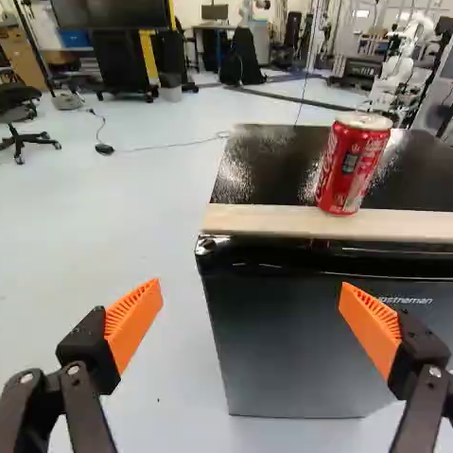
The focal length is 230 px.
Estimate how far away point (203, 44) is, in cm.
602.4
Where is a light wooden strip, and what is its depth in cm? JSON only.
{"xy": [223, 218], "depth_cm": 26.9}
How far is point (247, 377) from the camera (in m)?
0.470
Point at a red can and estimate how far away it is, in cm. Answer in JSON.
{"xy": [358, 138], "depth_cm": 21.4}
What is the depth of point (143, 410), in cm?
73.0
